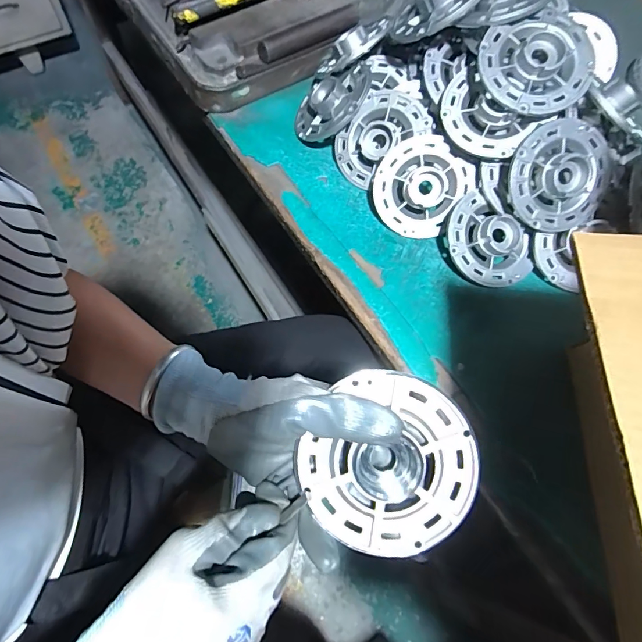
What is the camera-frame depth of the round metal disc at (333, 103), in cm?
52.6
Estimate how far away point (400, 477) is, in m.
0.258
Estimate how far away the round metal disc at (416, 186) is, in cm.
47.7
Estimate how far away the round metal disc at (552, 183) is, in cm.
43.0
